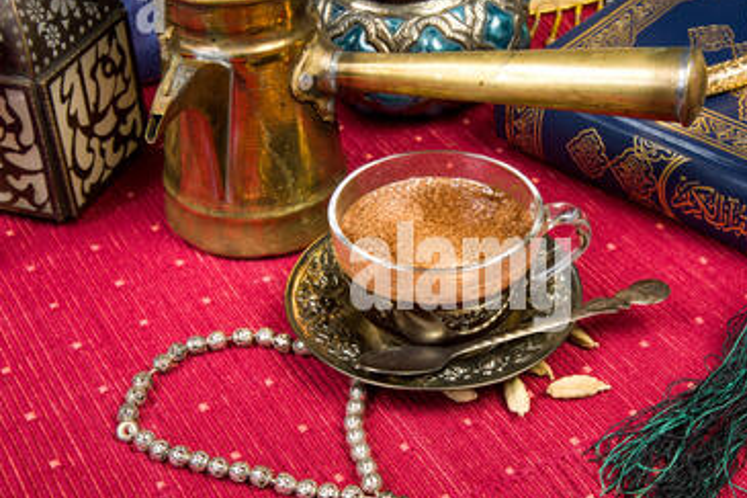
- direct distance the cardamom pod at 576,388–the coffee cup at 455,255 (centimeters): 7
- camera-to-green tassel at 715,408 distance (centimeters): 55
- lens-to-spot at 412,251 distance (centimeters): 56
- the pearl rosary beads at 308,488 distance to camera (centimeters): 53
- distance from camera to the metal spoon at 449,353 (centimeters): 55
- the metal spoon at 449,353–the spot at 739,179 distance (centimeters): 15
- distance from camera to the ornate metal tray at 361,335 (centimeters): 57
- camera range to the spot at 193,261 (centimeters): 63
